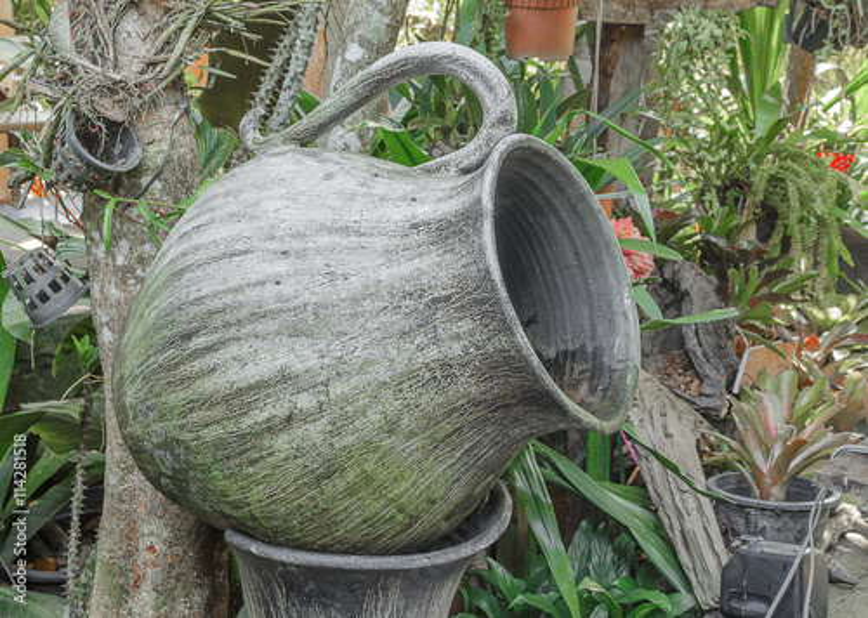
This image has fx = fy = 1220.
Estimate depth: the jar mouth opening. I'd say 1.19 m.
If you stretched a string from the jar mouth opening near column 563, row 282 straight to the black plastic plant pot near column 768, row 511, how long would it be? 0.87 m or so.
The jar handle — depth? The camera is 1.15 m from the jar handle.
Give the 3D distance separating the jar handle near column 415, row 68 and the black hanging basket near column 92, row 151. About 0.41 m, straight-line.
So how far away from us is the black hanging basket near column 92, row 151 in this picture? Its depth is about 1.35 m.
